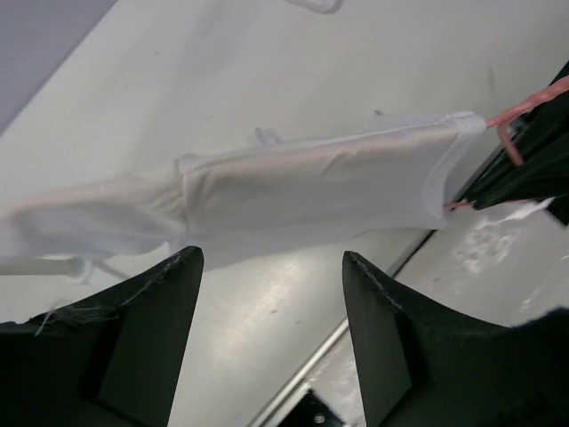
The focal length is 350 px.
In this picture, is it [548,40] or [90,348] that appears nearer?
[90,348]

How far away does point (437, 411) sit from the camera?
0.206ft

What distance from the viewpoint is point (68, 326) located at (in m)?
0.066

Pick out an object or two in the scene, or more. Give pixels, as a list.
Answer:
- hanger (524,102)
- t-shirt (302,187)

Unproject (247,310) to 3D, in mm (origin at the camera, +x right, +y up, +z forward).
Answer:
(-57, -144, 539)

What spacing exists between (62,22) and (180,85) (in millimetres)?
247

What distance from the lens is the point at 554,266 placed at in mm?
476

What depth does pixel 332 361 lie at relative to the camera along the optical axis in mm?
506

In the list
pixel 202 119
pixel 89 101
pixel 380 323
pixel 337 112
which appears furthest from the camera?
pixel 89 101

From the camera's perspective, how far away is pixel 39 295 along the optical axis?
605 mm

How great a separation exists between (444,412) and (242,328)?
1.653ft

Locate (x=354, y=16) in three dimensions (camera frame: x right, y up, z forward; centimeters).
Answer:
(11.6, 33.2, 57.4)

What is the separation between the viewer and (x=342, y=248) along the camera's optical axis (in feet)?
1.728

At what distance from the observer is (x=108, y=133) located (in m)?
0.626

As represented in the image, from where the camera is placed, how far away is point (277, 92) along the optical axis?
0.579 metres

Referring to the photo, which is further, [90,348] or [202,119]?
[202,119]

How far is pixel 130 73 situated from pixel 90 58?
3.78 inches

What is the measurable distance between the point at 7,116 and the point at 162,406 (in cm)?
77.7
